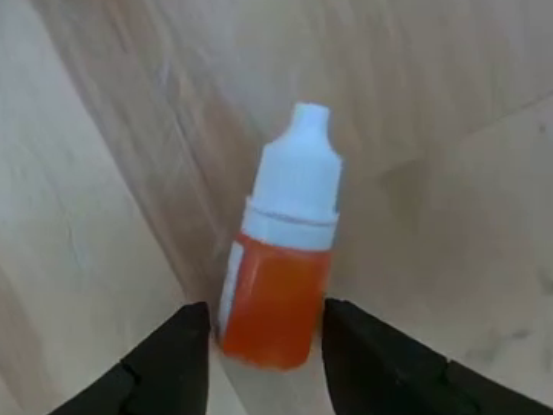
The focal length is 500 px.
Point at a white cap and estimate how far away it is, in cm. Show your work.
Location: (297, 176)
Endpoints: (292, 216), (315, 104)
Apparent span = sqrt((315 - 292)^2 + (216 - 104)^2) = 114 px
True span ≈ 2.2 cm
Depth = focal length * true span / apparent span = 500 * 2.2 / 114 = 9.6 cm
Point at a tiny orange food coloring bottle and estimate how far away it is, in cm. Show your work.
Location: (270, 305)
Endpoints: (258, 364), (313, 105)
Apparent span = sqrt((313 - 258)^2 + (364 - 105)^2) = 265 px
True span ≈ 5.2 cm
Depth = focal length * true span / apparent span = 500 * 5.2 / 265 = 9.8 cm
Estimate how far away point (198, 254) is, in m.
0.111
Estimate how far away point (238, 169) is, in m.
0.107
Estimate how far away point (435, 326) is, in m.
0.114
